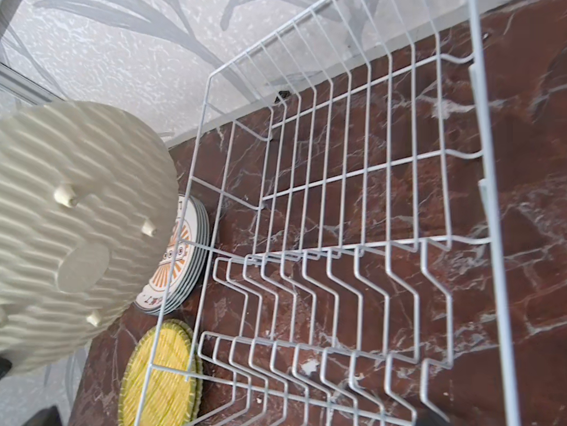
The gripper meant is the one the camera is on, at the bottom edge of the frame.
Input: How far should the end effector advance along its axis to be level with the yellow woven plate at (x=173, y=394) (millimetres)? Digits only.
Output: 281
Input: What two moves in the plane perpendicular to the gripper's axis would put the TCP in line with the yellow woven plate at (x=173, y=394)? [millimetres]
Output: left: 88, down: 334
